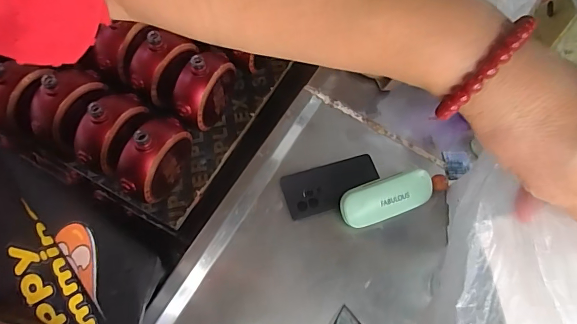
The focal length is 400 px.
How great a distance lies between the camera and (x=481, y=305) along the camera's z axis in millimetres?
232

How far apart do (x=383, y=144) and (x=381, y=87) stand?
4.25 inches

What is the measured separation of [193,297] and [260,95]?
1.327ft

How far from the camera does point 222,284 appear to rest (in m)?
0.59

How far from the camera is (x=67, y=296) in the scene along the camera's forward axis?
26.5 cm

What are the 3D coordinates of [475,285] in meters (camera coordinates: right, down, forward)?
(0.111, 0.073, 0.234)

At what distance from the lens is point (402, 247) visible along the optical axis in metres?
0.65

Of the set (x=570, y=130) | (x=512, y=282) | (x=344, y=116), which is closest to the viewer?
(x=570, y=130)

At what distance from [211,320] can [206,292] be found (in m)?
0.04

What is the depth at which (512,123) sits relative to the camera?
0.564 feet

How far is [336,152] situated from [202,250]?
0.970 ft

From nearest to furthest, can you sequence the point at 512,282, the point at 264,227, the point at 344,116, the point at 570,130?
the point at 570,130
the point at 512,282
the point at 264,227
the point at 344,116

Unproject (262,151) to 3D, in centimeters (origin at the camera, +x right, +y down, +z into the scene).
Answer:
(-4.4, -1.8, 67.1)

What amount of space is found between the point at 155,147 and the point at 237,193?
146 millimetres

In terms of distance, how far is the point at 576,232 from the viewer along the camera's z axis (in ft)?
0.72

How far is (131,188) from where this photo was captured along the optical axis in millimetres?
605

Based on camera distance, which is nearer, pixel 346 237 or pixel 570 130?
pixel 570 130

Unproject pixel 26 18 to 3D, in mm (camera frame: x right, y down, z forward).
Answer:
(-127, -70, 192)

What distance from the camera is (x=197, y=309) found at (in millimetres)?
573

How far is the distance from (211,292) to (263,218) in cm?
13.5

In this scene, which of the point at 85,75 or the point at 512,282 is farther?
the point at 85,75

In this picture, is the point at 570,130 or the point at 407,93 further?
the point at 407,93

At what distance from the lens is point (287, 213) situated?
64.3cm
